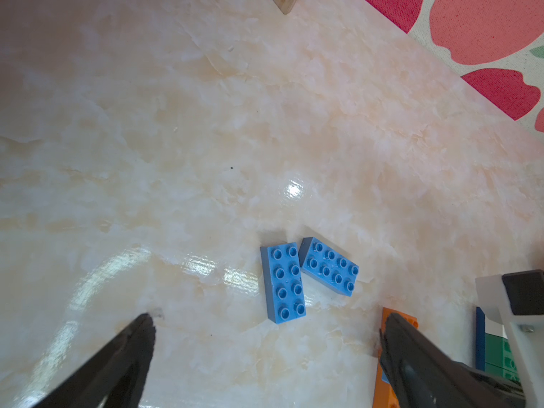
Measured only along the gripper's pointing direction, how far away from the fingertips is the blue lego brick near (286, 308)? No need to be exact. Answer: around 0.09 meters
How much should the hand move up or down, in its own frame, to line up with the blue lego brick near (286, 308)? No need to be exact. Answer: down by 0.10 meters
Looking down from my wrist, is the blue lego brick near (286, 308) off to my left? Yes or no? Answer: no
